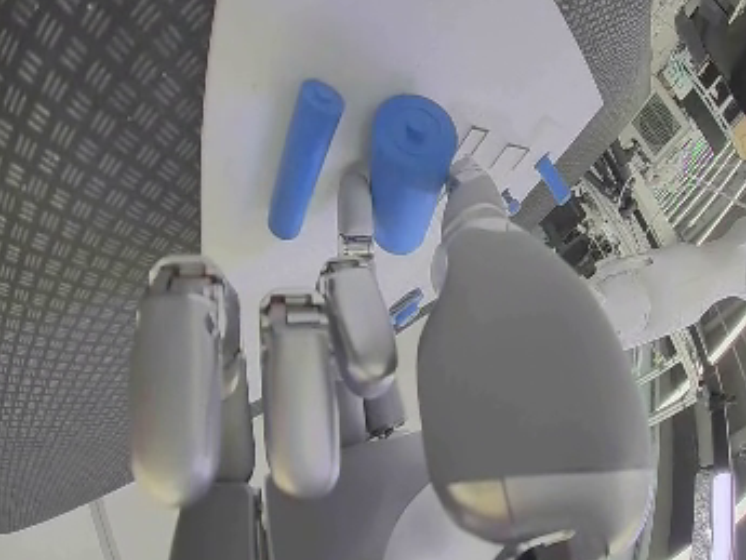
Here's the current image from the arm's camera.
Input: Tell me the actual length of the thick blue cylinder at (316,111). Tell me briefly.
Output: Judging from the image, the thick blue cylinder at (316,111) is about 5.0 cm long.
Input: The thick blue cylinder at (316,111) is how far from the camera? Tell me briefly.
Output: The depth of the thick blue cylinder at (316,111) is 8.0 cm.
